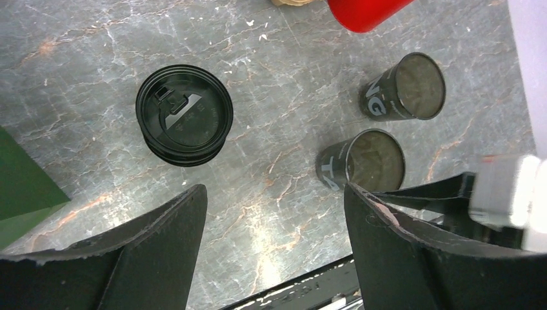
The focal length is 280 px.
jaw tips to the green block forward along the approach axis	1.5 inches
the lid located at [185, 110] axial distance ahead of gripper	5.4 inches
the black cup located at [403, 95] axial distance ahead of gripper	8.6 inches
lateral gap from the fingertips to the black cup located at [403, 95]	right: 6.8 inches
the green block sideways distance from gripper	left: 7.7 inches
the lid located at [185, 110] side-to-side offset from the fingertips	left: 3.6 inches
